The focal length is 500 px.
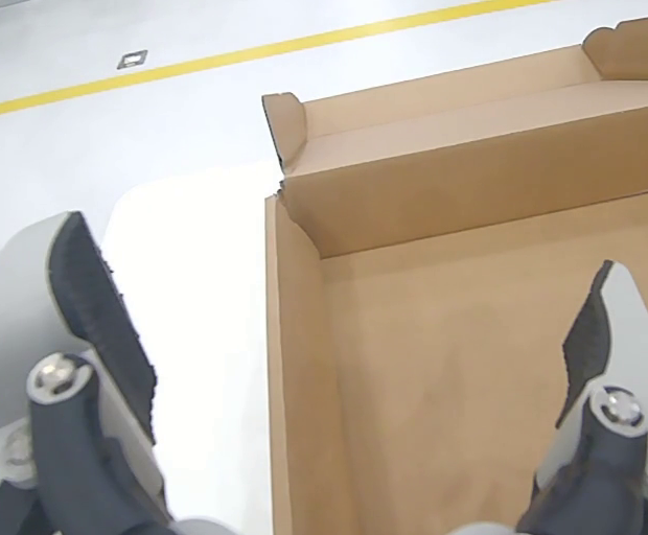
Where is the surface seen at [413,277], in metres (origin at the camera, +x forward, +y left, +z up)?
(0.324, -0.058, -0.006)

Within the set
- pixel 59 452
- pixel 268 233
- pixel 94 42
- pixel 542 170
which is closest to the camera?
pixel 59 452

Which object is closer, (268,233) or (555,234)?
(268,233)

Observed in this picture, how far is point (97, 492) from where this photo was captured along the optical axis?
7.0cm

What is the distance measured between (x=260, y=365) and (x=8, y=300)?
23.6 centimetres

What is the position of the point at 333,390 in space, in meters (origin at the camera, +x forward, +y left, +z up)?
(0.279, -0.006, -0.067)

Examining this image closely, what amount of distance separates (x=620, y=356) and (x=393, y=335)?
0.211m

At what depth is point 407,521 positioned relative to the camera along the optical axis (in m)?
0.239

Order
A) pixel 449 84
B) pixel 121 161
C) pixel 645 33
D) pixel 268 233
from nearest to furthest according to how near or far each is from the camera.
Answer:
pixel 268 233, pixel 645 33, pixel 449 84, pixel 121 161

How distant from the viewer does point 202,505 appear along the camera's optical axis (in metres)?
0.268

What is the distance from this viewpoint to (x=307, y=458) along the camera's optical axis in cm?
21.7

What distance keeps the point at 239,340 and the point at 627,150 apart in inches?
10.94

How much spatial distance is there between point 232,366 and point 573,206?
24.8 centimetres

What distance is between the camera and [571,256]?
1.017ft

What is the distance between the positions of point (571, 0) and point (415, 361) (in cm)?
205.8

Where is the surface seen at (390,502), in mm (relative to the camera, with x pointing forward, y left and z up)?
(245, -32, -113)

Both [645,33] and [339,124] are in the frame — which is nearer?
[645,33]

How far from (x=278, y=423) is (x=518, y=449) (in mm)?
124

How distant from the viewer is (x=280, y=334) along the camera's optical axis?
0.238 m

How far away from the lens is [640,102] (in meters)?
0.298

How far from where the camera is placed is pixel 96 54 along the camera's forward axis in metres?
2.233

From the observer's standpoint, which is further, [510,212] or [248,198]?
[248,198]

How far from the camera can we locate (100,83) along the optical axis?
2047mm
